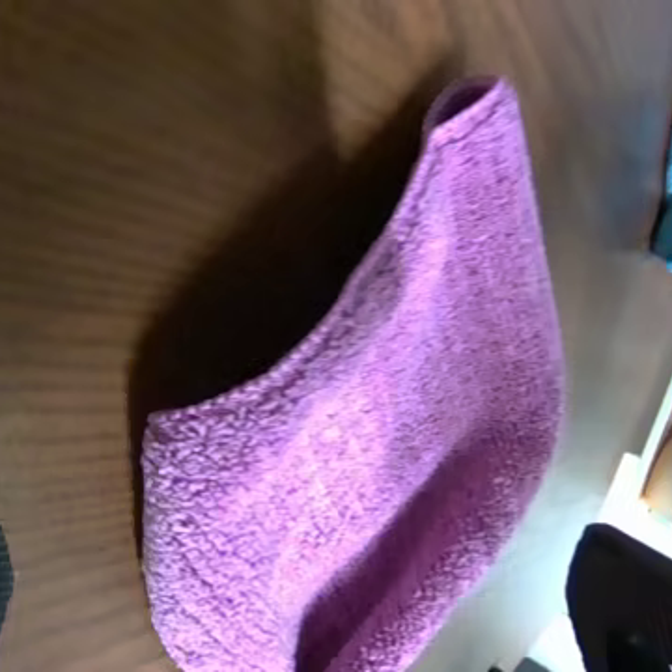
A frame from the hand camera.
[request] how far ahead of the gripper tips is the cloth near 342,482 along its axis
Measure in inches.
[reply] 2.4
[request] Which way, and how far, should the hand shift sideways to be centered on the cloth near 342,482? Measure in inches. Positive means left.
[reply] -0.7
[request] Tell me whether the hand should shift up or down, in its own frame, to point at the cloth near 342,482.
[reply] down
